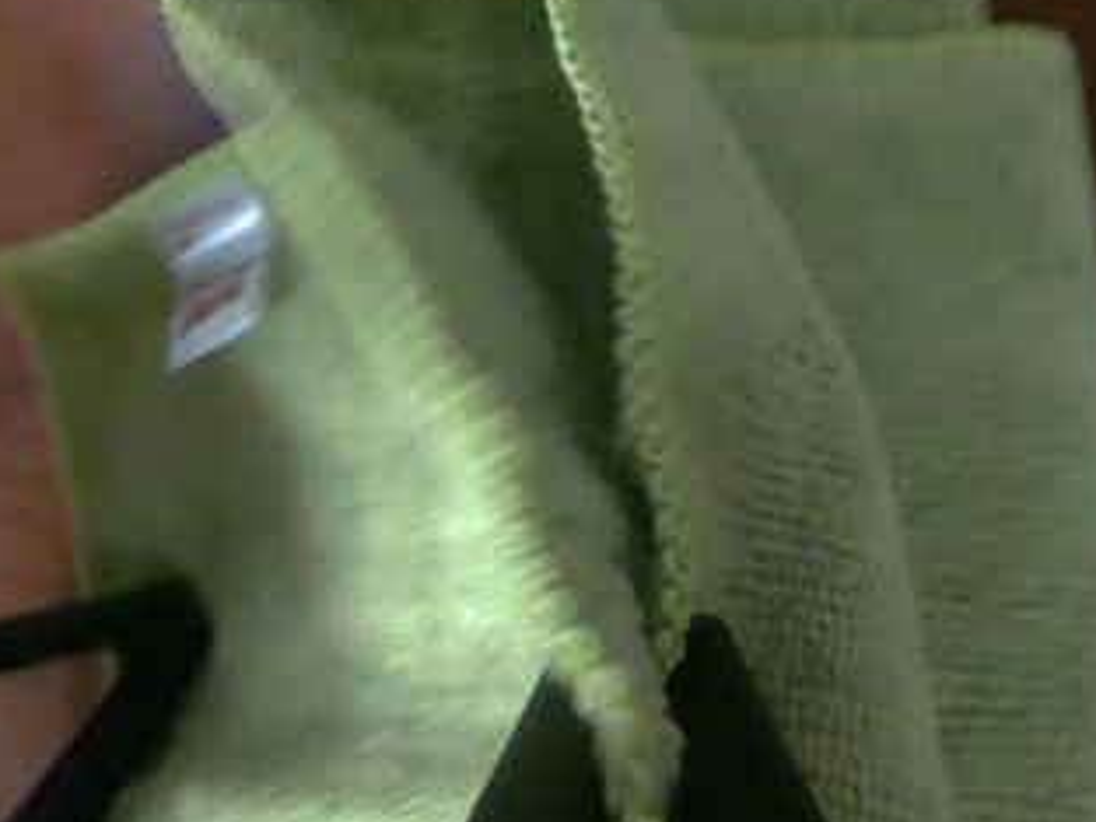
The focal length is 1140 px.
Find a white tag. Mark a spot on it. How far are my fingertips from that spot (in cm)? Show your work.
Where the fingertips would meet: pixel (621, 709), depth ≈ 9.5 cm
White tag: pixel (208, 232), depth ≈ 23.1 cm
Ahead = object depth - fingertip depth = 23.1 - 9.5 = 13.6 cm
Right of the fingertips ≈ -8.4 cm
Down from the fingertips ≈ -4.7 cm
Straight-line distance = √(ahead² + right² + down²) = √(13.6² + (-8.4)² + (-4.7)²) = 16.7 cm
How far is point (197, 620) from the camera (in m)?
0.23
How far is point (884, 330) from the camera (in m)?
0.15
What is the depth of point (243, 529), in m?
0.22
